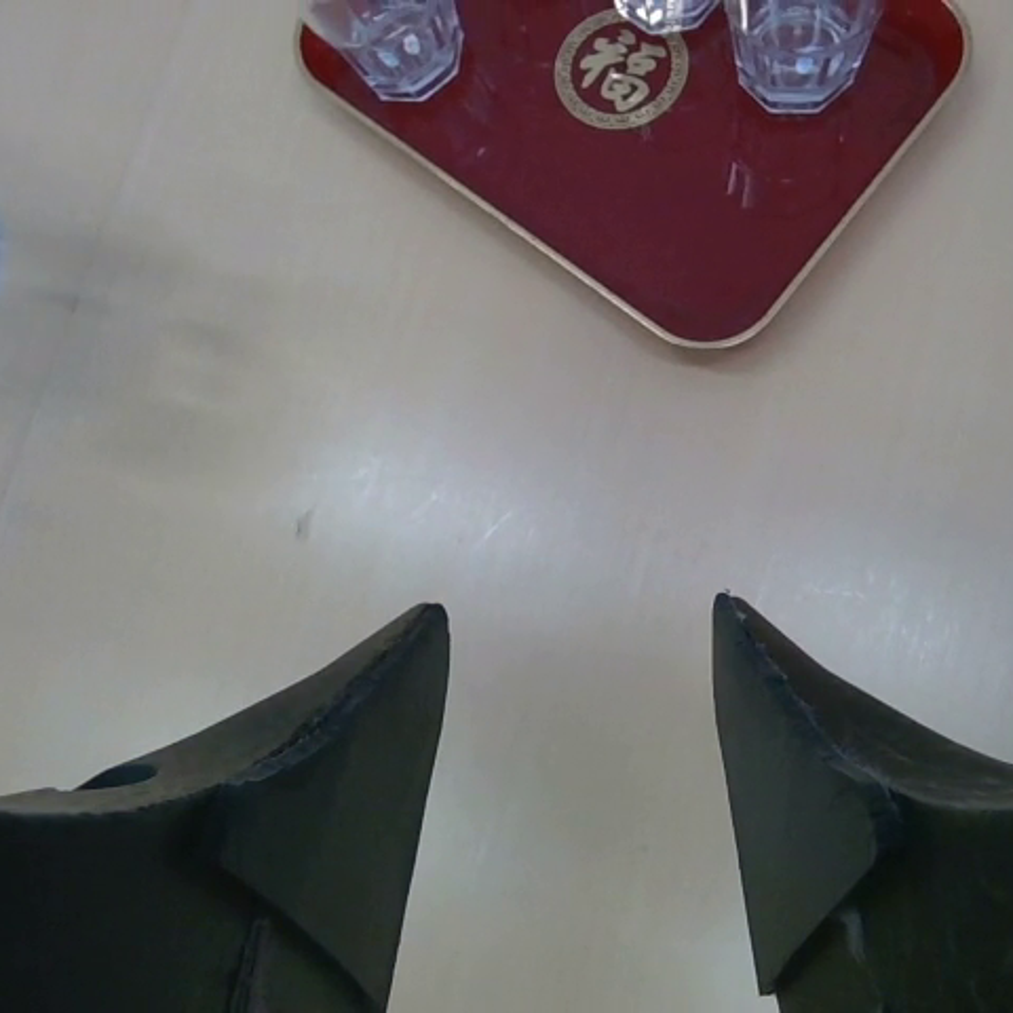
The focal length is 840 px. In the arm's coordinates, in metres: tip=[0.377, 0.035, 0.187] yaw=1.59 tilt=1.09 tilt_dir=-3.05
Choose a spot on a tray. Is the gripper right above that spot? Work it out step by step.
Tray: pixel (684, 201)
Spot straight below the gripper: (658, 655)
Error right in the picture ≈ 0.016 m
Error up in the picture ≈ 0.174 m
Picture right, in the arm's axes = (cos(yaw), sin(yaw)) = (cos(1.59), sin(1.59)) = (-0.019, 1.000)
Picture up, in the arm's axes = (-sin(yaw), cos(yaw)) = (-1.000, -0.019)
Move = error right · picture right + error up · picture up = 0.016 · (-0.019, 1.000) + 0.174 · (-1.000, -0.019) = (-0.174, 0.013) m
Goal = tip + move = (0.377, 0.035) + (-0.174, 0.013) = (0.203, 0.048) m
Distance to move = √((-0.174)² + 0.013²) = 0.174 m
Lined up (within 0.02 m)? 0.174 ≥ 0.02, so no
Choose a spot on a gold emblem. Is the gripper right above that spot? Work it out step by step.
Gold emblem: pixel (619, 74)
Spot straight below the gripper: (658, 655)
Error right in the picture ≈ -0.008 m
Error up in the picture ≈ 0.232 m
Picture right, in the arm's axes = (cos(yaw), sin(yaw)) = (cos(1.59), sin(1.59)) = (-0.019, 1.000)
Picture up, in the arm's axes = (-sin(yaw), cos(yaw)) = (-1.000, -0.019)
Move = error right · picture right + error up · picture up = -0.008 · (-0.019, 1.000) + 0.232 · (-1.000, -0.019) = (-0.232, -0.012) m
Goal = tip + move = (0.377, 0.035) + (-0.232, -0.012) = (0.145, 0.023) m
Distance to move = √((-0.232)² + (-0.012)²) = 0.232 m
Lined up (within 0.02 m)? 0.232 ≥ 0.02, so no
